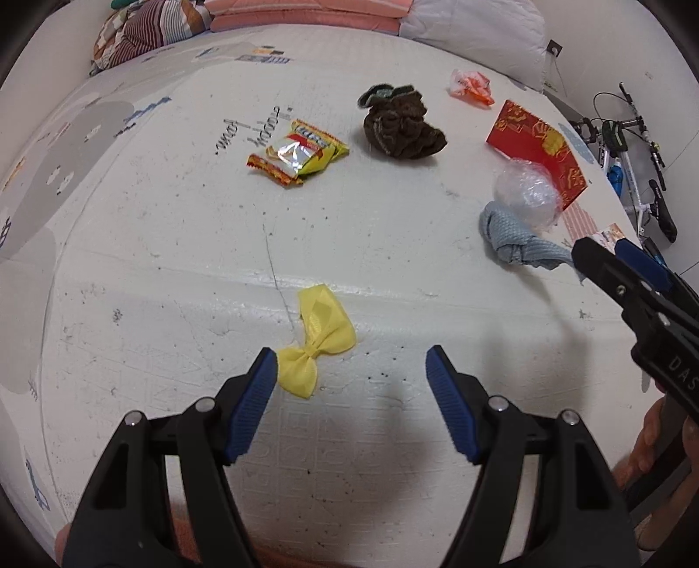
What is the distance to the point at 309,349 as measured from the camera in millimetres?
160

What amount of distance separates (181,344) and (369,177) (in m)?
0.212

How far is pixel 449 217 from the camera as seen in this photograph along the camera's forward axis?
23.5 centimetres

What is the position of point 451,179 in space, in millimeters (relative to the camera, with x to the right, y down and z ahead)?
(107, -112, 259)

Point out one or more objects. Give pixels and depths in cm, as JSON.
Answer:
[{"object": "bed", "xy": [175, 244], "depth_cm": 17.7}]

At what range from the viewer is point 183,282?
0.550 feet

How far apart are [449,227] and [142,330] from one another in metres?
0.267

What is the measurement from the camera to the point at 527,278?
0.725 ft

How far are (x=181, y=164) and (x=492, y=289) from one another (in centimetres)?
31.3

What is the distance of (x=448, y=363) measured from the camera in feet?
0.326

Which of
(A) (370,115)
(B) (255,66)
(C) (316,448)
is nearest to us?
(C) (316,448)

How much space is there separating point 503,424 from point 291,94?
0.385m

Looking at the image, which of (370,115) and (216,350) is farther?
(370,115)

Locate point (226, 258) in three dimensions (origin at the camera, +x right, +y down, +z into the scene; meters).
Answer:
(-0.092, -0.019, 0.183)

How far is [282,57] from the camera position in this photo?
0.334 m

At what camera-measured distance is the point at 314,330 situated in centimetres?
16.2

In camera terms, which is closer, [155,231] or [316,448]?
[316,448]

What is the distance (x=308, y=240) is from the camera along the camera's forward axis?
0.660ft
